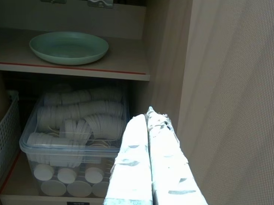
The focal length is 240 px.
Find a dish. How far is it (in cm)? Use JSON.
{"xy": [69, 46], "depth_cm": 68.2}
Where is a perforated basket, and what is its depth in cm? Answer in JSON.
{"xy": [0, 136], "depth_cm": 76.1}
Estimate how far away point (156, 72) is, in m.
0.498
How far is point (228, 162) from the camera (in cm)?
23.4
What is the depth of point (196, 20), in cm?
28.8
